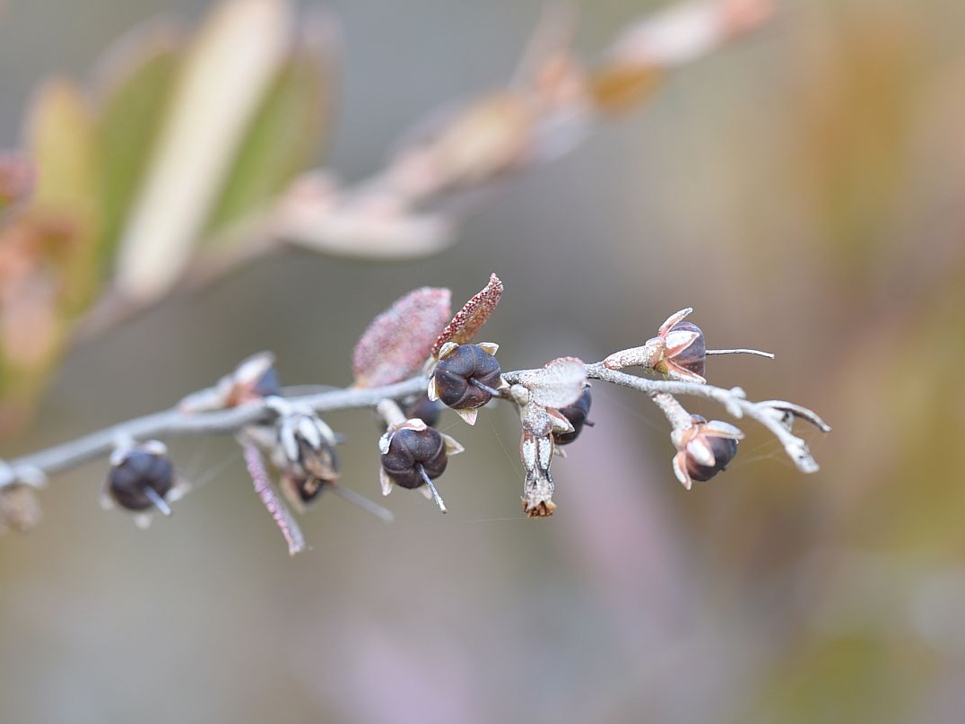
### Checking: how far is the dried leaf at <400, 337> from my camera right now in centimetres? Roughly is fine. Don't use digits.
ten centimetres

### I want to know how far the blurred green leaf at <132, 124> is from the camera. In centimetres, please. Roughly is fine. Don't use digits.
fifteen centimetres

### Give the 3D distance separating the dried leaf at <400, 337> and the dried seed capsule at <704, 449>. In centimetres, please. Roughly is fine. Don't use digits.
two centimetres

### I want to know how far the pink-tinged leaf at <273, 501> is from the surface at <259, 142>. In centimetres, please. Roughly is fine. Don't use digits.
eight centimetres

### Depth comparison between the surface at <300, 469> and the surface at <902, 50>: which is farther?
the surface at <902, 50>

